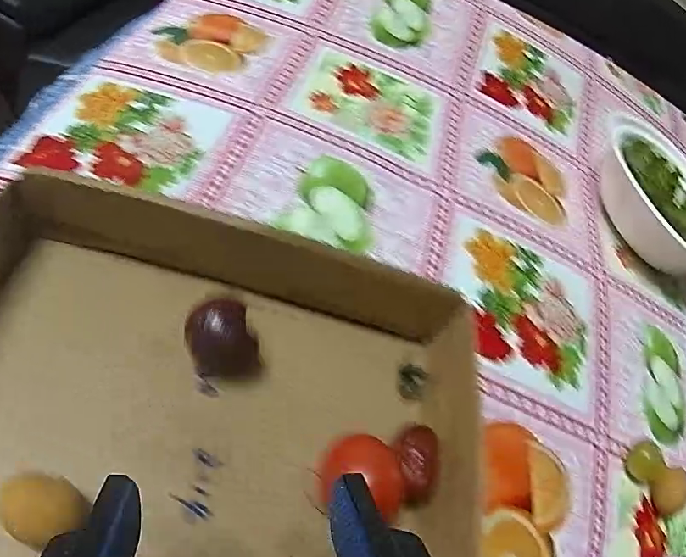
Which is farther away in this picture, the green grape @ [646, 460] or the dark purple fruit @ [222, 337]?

green grape

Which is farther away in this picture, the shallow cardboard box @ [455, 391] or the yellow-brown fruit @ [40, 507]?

shallow cardboard box

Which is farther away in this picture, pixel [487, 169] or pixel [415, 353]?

pixel [487, 169]

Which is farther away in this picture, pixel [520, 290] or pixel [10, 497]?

pixel [520, 290]

